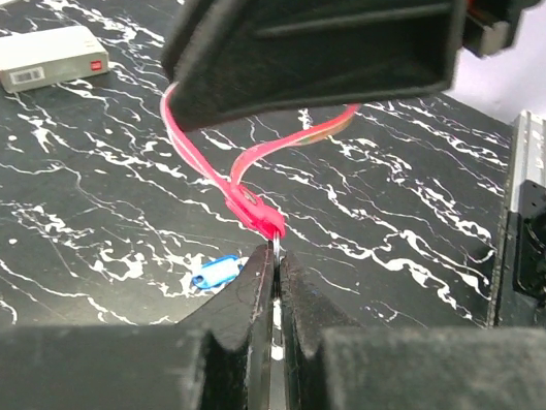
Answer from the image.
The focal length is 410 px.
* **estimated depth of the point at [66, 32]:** 47.7 cm
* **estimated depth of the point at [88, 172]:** 40.3 cm
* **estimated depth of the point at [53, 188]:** 38.2 cm
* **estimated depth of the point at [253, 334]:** 7.2 cm
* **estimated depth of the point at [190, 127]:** 12.5 cm
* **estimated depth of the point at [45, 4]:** 56.4 cm
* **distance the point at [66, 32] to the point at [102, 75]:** 6.0 cm
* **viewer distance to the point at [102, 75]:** 49.8 cm
